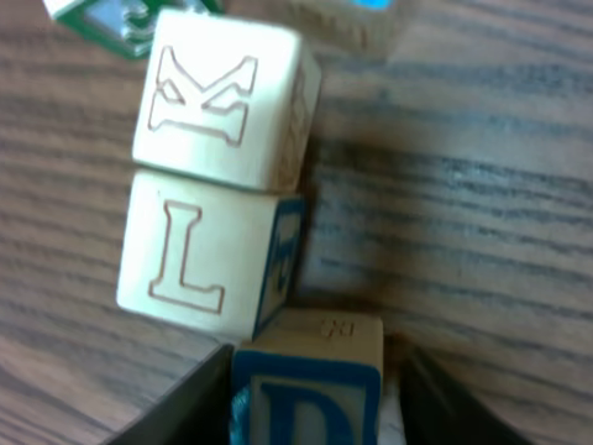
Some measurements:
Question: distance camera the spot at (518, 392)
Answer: About 9.7cm

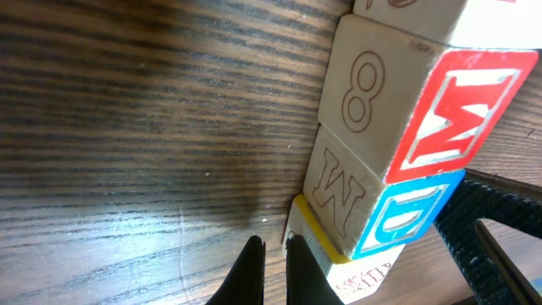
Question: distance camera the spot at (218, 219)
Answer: About 9.3cm

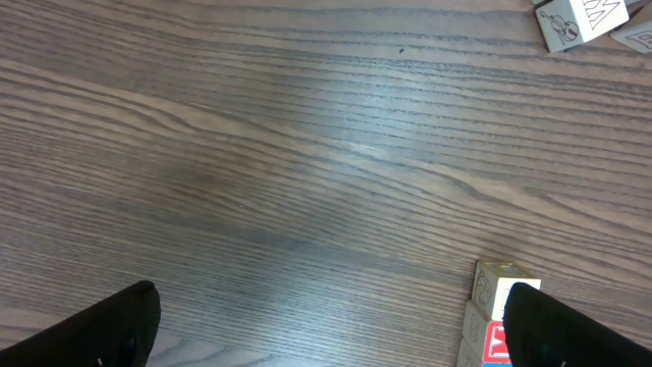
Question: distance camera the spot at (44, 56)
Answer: About 20.1cm

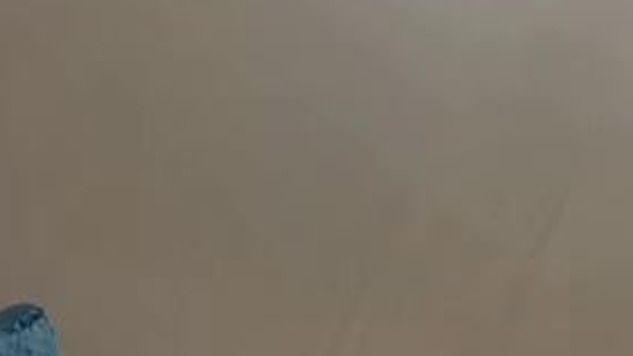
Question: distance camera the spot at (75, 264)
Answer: About 63.5cm

